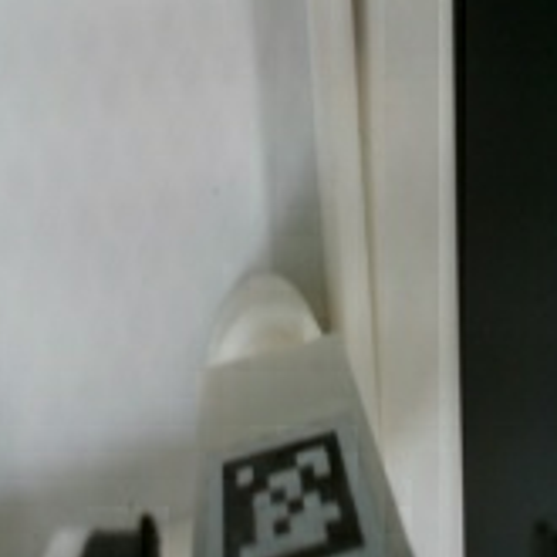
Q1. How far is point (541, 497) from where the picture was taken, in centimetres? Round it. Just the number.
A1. 17

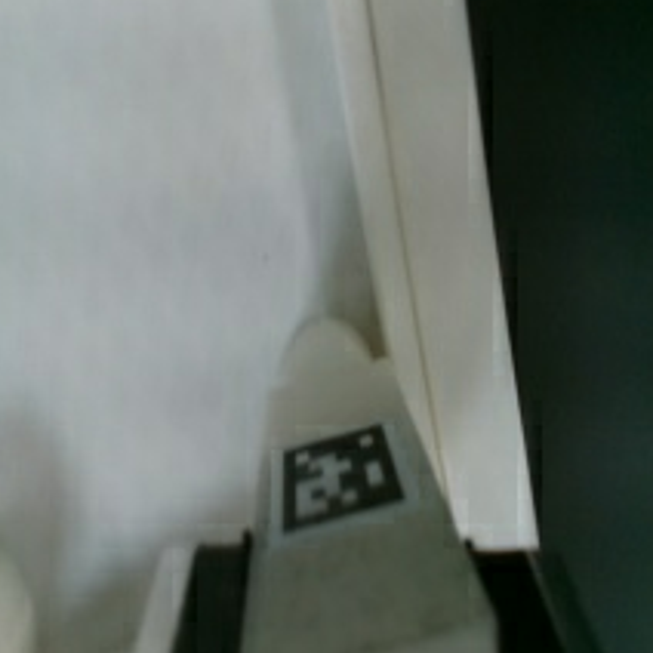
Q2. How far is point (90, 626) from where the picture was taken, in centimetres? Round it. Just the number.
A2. 16

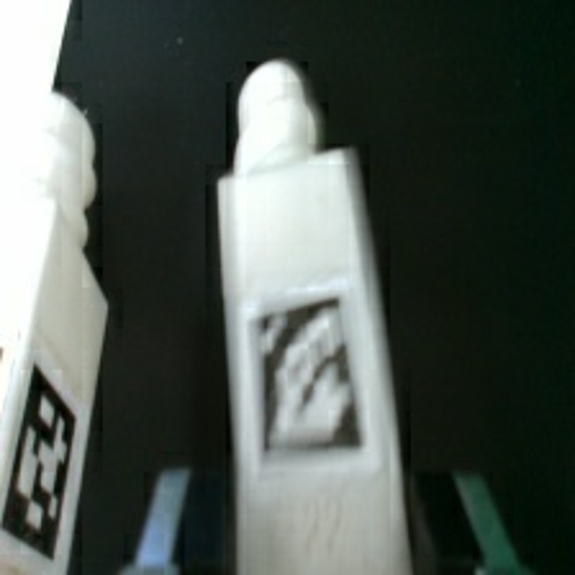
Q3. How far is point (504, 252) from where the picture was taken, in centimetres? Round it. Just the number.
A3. 12

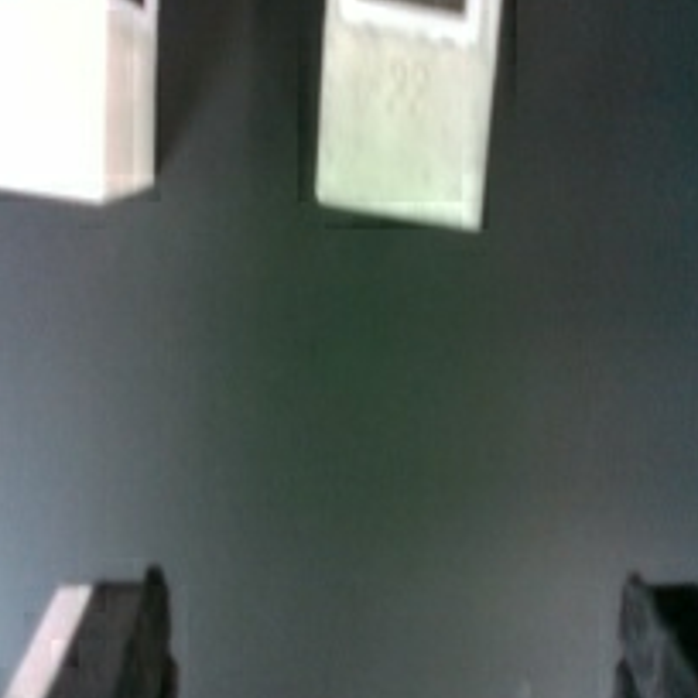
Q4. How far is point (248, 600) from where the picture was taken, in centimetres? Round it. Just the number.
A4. 14

